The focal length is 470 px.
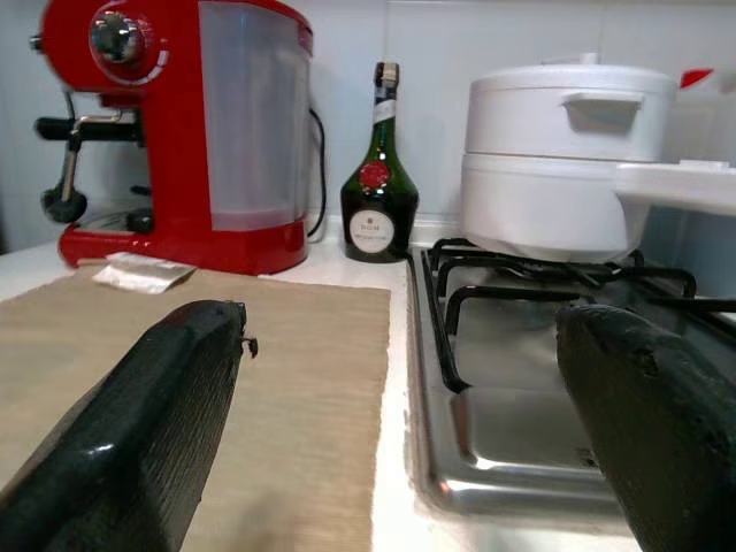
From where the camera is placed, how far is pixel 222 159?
466 millimetres

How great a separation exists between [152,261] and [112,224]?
12.0 cm

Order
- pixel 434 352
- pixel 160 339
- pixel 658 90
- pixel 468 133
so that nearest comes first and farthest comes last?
pixel 160 339
pixel 434 352
pixel 658 90
pixel 468 133

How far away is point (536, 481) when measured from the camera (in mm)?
194

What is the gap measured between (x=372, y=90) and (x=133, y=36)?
0.31 meters

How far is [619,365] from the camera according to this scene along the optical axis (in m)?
0.08

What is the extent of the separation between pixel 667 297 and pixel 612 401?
392 mm

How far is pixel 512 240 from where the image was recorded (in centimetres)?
44.1

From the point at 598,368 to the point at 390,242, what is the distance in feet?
1.64

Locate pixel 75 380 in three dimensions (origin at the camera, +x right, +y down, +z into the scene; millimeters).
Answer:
(-173, 64, 272)

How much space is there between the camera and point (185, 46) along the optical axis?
1.436 ft

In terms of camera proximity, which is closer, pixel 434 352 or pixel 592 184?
pixel 434 352

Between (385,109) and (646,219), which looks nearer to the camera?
(646,219)

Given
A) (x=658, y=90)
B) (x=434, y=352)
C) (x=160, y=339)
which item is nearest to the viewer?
(x=160, y=339)

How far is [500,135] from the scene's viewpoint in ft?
1.43

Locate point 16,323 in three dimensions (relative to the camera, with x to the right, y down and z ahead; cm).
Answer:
(-26.4, 4.0, 34.6)

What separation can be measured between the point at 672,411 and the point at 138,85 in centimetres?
50.9

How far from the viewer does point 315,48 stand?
0.64 meters

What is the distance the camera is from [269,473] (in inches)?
8.09

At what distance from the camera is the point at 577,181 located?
40.9 centimetres

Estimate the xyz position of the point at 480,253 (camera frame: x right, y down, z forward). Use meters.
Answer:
(0.120, -0.018, 0.507)

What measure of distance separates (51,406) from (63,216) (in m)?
0.37

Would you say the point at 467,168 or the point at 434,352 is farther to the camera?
the point at 467,168
